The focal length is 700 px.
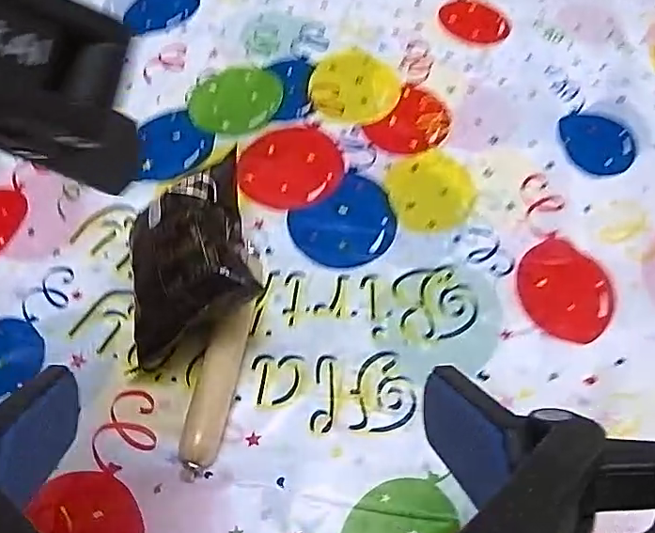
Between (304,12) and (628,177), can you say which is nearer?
(628,177)

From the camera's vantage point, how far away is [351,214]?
0.272 meters

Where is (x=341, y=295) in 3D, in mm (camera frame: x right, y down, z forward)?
(5, 10, 248)

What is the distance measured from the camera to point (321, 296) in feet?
0.812

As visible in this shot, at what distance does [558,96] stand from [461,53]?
55 mm

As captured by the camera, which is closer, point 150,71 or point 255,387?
point 255,387

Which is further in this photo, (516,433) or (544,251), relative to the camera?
(544,251)

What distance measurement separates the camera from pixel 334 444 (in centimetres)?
21.1

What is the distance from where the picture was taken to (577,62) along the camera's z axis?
1.115ft

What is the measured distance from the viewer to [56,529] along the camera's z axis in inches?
7.46

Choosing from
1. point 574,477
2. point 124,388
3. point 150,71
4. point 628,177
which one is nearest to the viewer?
point 574,477

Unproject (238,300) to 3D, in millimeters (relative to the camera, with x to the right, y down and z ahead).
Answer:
(-27, 10, 212)

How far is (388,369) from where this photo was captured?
0.750ft

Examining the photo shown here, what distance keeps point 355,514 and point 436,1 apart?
0.290m

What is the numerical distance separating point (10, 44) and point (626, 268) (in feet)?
0.766

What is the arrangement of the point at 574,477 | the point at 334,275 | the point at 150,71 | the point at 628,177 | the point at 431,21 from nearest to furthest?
1. the point at 574,477
2. the point at 334,275
3. the point at 628,177
4. the point at 150,71
5. the point at 431,21

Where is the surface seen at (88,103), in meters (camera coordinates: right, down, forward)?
(-0.033, -0.022, 0.091)

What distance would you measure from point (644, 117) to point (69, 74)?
0.296m

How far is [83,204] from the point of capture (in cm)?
27.4

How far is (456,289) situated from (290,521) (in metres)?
0.101

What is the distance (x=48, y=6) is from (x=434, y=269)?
0.191 m

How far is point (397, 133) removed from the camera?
11.96 inches

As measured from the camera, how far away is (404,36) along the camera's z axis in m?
0.353
